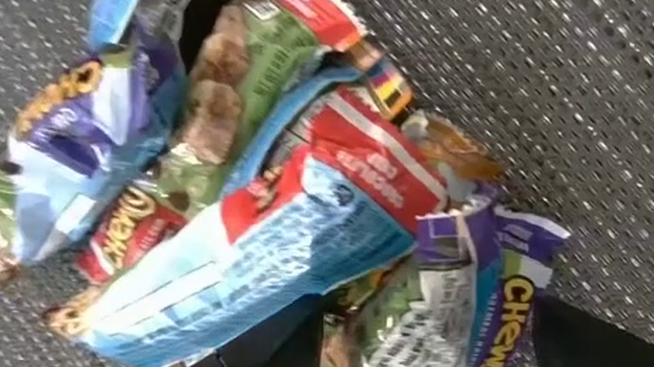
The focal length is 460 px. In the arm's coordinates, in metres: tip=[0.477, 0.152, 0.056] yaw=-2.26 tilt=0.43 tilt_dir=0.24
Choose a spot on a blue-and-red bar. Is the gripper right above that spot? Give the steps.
Blue-and-red bar: at (243, 260)
Going straight down, the gripper lands at: (429, 314)
Gap right in the image ≈ -0.041 m
Gap up in the image ≈ 0.013 m
Image right, in the arm's axes = (cos(yaw), sin(yaw)) = (cos(-2.26), sin(-2.26)) = (-0.636, -0.772)
Image up, in the arm's axes = (-sin(yaw), cos(yaw)) = (0.772, -0.636)
Move = gap right * image right + gap up * image up = -0.041 * (-0.636, -0.772) + 0.013 * (0.772, -0.636) = (0.036, 0.023) m
Goal = tip + move = (0.477, 0.152) + (0.036, 0.023) = (0.513, 0.175) m
Distance to move = sqrt(0.036^2 + 0.023^2) = 0.043 m
Lined up (within 0.02 m)? 0.043 >= 0.02, so no
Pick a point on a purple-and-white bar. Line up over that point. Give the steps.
Purple-and-white bar: at (475, 331)
Going straight down, the gripper lands at: (429, 314)
Gap right in the image ≈ 0.013 m
Gap up in the image ≈ -0.001 m
Image right, in the arm's axes = (cos(yaw), sin(yaw)) = (cos(-2.26), sin(-2.26)) = (-0.636, -0.772)
Image up, in the arm's axes = (-sin(yaw), cos(yaw)) = (0.772, -0.636)
Move = gap right * image right + gap up * image up = 0.013 * (-0.636, -0.772) + (-0.001) * (0.772, -0.636) = (-0.009, -0.009) m
Goal = tip + move = (0.477, 0.152) + (-0.009, -0.009) = (0.468, 0.143) m
Distance to move = sqrt((-0.009)^2 + (-0.009)^2) = 0.013 m
Lined up before moving (within 0.02 m)? 0.013 < 0.02, so yes
